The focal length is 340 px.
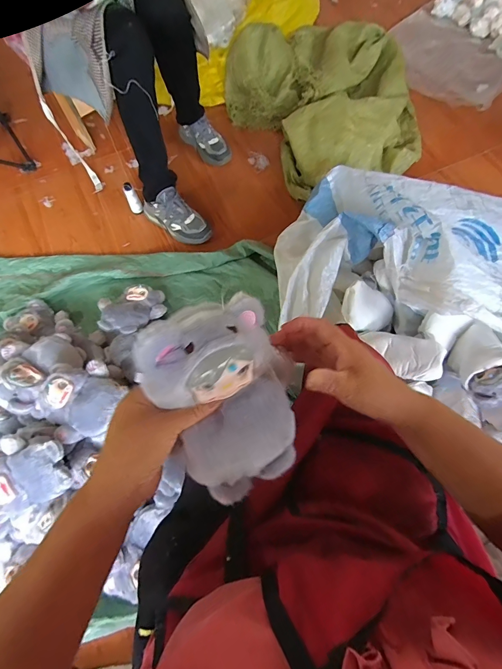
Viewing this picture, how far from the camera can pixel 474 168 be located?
114.4cm

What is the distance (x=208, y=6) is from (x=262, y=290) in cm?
113.4

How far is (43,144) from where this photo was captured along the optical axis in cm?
123.7

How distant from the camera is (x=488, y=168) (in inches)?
44.87

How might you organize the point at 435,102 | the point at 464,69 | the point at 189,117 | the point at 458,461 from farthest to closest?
the point at 464,69, the point at 435,102, the point at 189,117, the point at 458,461

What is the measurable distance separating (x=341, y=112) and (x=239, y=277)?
0.614 meters

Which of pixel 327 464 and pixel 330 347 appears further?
pixel 327 464

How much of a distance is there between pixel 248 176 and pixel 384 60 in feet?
2.181

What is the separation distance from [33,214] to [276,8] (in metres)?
1.222

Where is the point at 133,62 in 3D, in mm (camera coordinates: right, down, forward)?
(-273, -634, 786)

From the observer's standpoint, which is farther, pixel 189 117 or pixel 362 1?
pixel 362 1

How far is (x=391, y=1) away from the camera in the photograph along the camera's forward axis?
1477 millimetres

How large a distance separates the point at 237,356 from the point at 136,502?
151mm

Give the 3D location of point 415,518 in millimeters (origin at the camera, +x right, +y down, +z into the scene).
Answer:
(202, 227, 416)

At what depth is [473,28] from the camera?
135.0cm

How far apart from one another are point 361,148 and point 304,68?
0.471 m

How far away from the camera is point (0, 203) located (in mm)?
1155

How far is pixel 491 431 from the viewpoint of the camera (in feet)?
2.119

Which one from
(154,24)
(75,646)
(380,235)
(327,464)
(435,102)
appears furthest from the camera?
(435,102)

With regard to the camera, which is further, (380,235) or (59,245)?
(59,245)

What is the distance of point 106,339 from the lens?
909 millimetres

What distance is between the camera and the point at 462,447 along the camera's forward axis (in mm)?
316

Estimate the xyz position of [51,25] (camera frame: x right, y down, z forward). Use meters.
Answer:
(-0.488, -0.756, 0.827)
